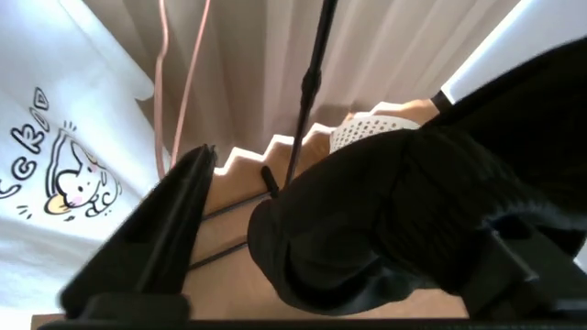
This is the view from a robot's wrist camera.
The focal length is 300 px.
**Question:** Distance from camera to the spot at (398, 93): does it exceed 110 inches?
**Answer:** No

**Question:** Distance from camera to the spot at (344, 38): does it exceed 19 inches?
**Answer:** Yes

**Question:** Distance from camera to the spot at (241, 167): does it exceed 100 inches?
**Answer:** No

**Question:** Distance from camera to the spot at (164, 57): does it exceed 36 inches?
**Answer:** No

**Question:** Distance from camera to the spot at (127, 60): does it exceed 10 inches?
**Answer:** Yes

**Question:** Distance from camera to the spot at (187, 78): does it exceed 10 inches?
**Answer:** Yes

**Question:** Along the viewing direction, how far away is the spot at (217, 314)? I need it in inches.
**Answer:** 41.9

